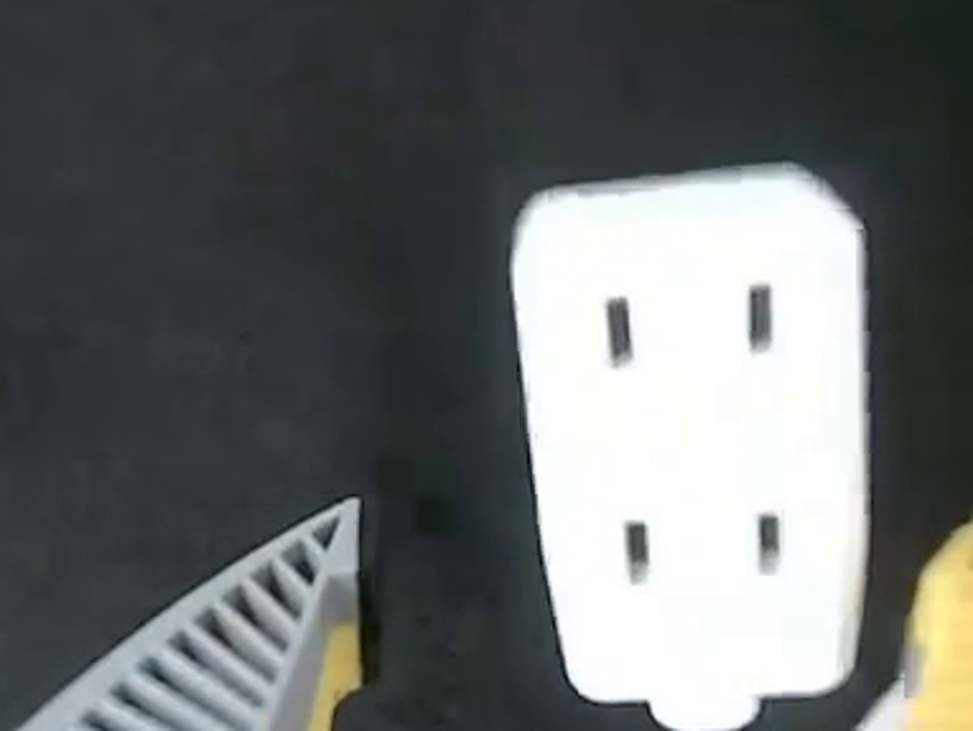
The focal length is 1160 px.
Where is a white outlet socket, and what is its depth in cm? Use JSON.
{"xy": [691, 306], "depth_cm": 9.9}
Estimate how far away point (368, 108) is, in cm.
12.1
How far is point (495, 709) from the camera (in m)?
0.13
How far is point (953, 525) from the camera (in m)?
0.12
